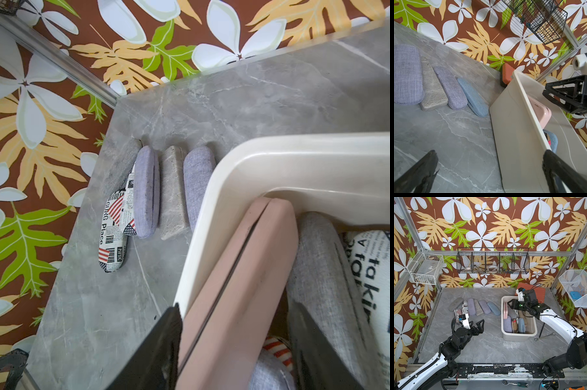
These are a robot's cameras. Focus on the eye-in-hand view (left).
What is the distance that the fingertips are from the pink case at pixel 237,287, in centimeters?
5.4 cm
